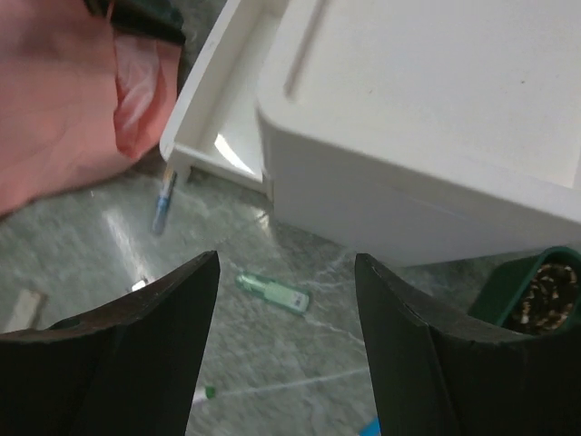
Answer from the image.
[request] Pick the nearer of the point at x=410, y=254 and the point at x=270, y=351.
[reply] point at x=410, y=254
[request] I need to know: is the point at x=37, y=165 over 20cm from the camera? Return a boolean.
[reply] true
[request] For the point at x=350, y=302 and the point at x=519, y=294, how much farther from the camera is the first (centimetres)? Digits only.
[reply] 7.1
[request] Can you tell how far the point at x=19, y=139 is from the camera (centimetres)? Digits only.
[reply] 39.3
[request] Give the 3D distance separating the point at x=350, y=302 and the point at x=183, y=130. I need it in centimetres. Digits only.
[reply] 26.5
[request] Is it more than 20cm from the camera to the point at x=183, y=130? Return a boolean.
[reply] true
